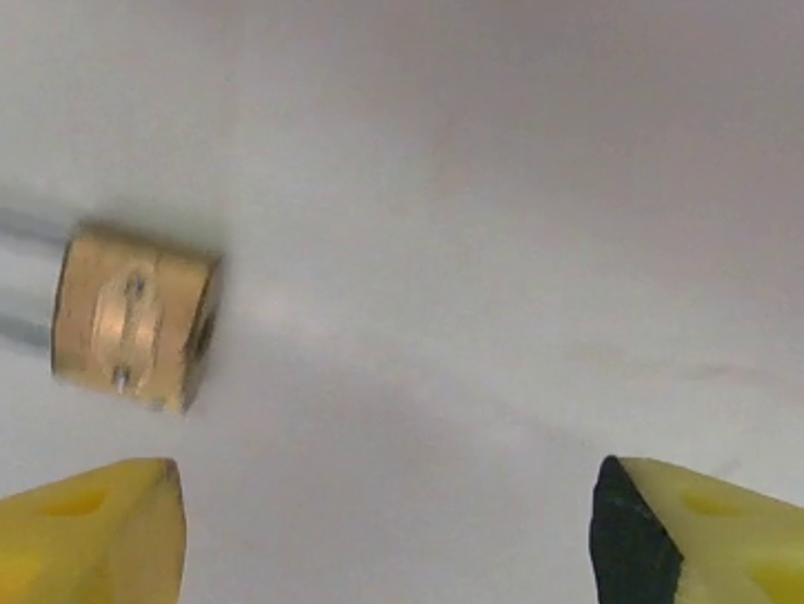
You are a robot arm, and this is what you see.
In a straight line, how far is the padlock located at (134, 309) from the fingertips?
73mm
